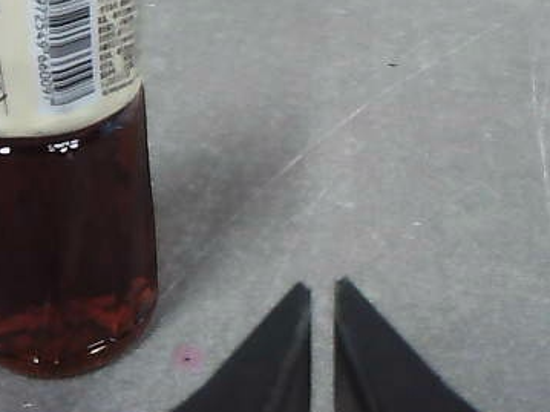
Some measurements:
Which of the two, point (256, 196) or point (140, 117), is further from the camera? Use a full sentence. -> Seen from the camera, of point (256, 196) and point (140, 117) the further one is point (256, 196).
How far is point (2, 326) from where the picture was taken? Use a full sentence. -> Along the camera's viewing axis, point (2, 326) is 233 mm out.
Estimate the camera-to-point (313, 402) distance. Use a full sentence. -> The camera sees point (313, 402) at a depth of 244 mm.
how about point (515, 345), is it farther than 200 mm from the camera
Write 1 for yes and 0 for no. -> 1
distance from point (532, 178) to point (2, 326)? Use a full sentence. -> The estimated distance from point (2, 326) to point (532, 178) is 256 mm.
